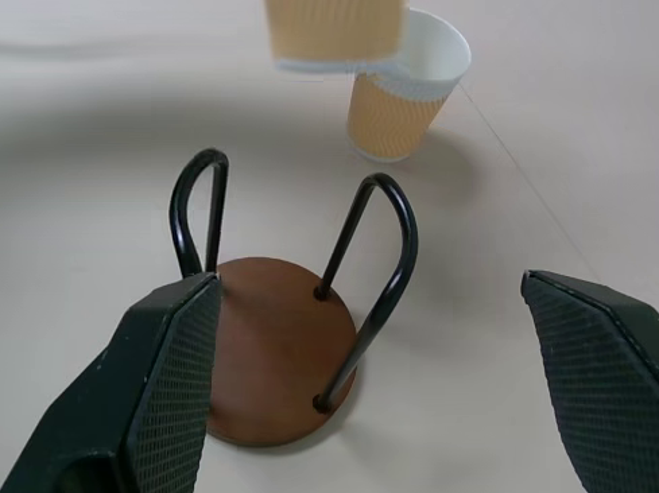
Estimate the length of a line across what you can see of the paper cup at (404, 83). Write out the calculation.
True span ≈ 10.3 cm
Endpoints: (361, 152), (444, 21)
Apparent span = √((444 - 361)² + (152 - 21)²) = 155 px
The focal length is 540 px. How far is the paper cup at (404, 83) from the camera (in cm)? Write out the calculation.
Depth = focal length × true span / apparent span = 540 × 10.3 / 155 = 35.9 cm
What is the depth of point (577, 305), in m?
0.084
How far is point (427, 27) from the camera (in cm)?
35.6
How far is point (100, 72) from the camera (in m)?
0.387
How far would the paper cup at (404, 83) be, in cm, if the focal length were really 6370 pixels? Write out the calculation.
Depth = focal length × true span / apparent span = 6370 × 10.3 / 155 = 423.3 cm
